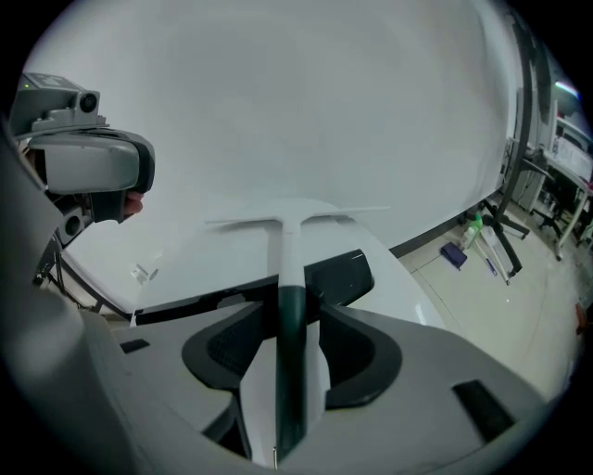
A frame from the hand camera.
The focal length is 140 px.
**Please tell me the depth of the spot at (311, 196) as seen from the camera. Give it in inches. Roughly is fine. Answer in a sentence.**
The camera sees the spot at (311, 196) at a depth of 15 in.

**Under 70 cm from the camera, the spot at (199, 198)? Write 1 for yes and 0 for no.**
1

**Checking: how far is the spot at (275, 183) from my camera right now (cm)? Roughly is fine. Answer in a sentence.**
The spot at (275, 183) appears at a camera distance of 33 cm.

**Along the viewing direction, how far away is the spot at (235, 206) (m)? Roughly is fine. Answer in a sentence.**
From the lens, the spot at (235, 206) is about 0.34 m away.

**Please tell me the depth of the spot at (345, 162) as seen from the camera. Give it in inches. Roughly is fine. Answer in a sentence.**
The distance from the camera to the spot at (345, 162) is 13 in.

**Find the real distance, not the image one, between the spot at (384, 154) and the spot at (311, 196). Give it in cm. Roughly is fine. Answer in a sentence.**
The Euclidean distance from the spot at (384, 154) to the spot at (311, 196) measures 25 cm.

